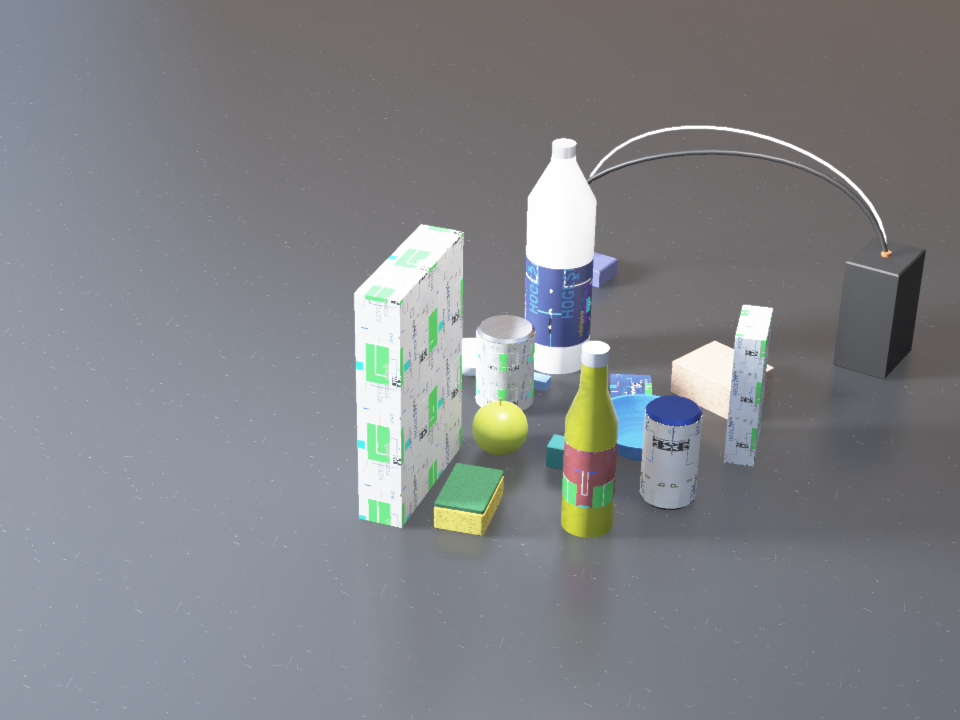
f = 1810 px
Length of the bottle at pixel <560, 262>? Report lengths in metres. Round it. Leave out the unit.
Answer:
0.3
Would the bottle at pixel <560, 262> go between two walls 0.04 m apart? Return a boolean.
Answer:
False
Give the depth of the bottle at pixel <560, 262> relative to the camera. Report lengths in metres. Round it. Leave out the unit.
Answer:
2.3
i need the depth for the box at pixel <709, 377>
Report lengths in metres. Round it. Leave out the unit.
Answer:
2.3
